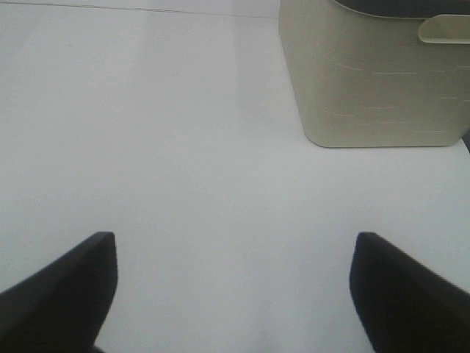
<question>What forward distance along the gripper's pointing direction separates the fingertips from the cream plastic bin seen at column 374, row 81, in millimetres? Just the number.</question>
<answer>298</answer>
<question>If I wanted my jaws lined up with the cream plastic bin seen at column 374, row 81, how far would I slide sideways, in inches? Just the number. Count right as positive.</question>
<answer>6.2</answer>
